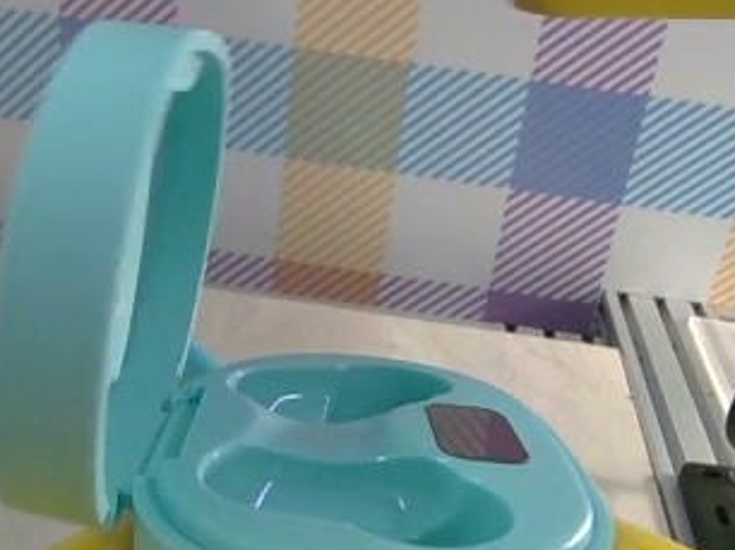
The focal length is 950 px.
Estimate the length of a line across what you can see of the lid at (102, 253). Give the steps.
Physical size ≈ 3.6 cm
Edge pixels: (57, 516), (143, 24)
Size in the image = √((143 - 57)² + (516 - 24)²) = 499 px
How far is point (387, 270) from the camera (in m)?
0.766
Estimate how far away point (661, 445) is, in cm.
58.8
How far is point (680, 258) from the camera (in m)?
0.744
